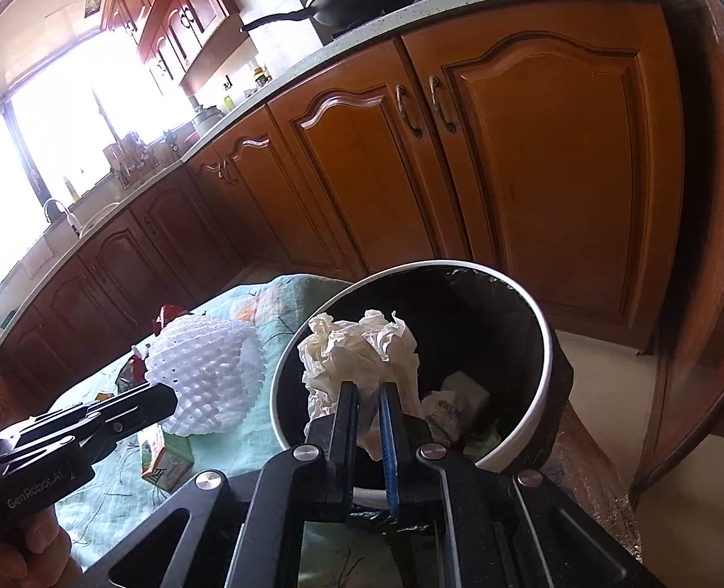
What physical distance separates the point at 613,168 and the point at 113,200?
2136mm

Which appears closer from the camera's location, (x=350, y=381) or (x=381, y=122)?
(x=350, y=381)

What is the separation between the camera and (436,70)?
0.43 m

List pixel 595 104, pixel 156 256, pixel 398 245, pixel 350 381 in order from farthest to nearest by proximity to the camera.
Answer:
1. pixel 156 256
2. pixel 398 245
3. pixel 595 104
4. pixel 350 381

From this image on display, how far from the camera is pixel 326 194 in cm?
85.9

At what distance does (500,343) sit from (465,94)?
1.421 ft

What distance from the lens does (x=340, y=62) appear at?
1.692 feet

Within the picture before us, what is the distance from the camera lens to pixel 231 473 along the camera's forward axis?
0.645 ft

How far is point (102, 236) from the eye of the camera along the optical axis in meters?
1.11

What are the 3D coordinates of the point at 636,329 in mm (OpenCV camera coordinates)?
(592, 69, 495)

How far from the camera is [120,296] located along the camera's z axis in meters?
1.22

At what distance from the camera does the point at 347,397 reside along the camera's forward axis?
0.348ft

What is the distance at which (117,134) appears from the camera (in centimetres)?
142.7

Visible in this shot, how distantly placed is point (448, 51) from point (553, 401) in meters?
0.52

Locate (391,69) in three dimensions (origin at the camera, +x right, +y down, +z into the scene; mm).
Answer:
(52, -411, 475)

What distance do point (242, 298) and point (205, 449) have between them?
0.734ft

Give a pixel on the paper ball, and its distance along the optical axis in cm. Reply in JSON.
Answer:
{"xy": [357, 354], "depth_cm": 12.3}

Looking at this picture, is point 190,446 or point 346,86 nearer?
point 190,446
